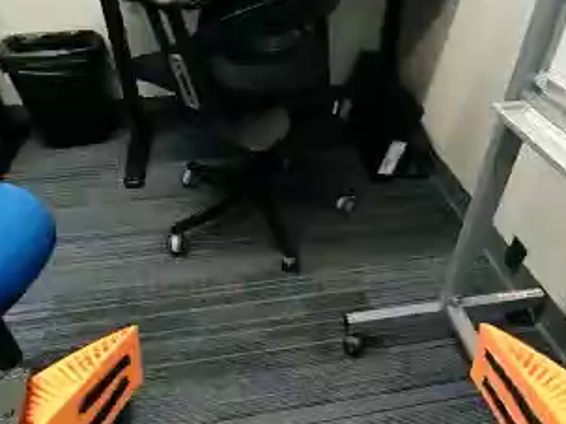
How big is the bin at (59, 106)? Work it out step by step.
Real span ≈ 45.8 cm
Opposite edges: (50, 32), (65, 147)
Apparent span = sqrt((65 - 50)^2 + (147 - 32)^2) = 116 px
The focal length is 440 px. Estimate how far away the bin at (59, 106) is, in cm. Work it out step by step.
Distance from the camera = focal length * real span / apparent span = 440 * 45.8 / 116 = 173.7 cm
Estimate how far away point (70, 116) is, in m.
1.82
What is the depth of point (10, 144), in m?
1.89
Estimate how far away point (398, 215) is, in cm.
161.5
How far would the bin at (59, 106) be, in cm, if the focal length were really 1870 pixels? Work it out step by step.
Distance from the camera = focal length * real span / apparent span = 1870 * 45.8 / 116 = 738.3 cm
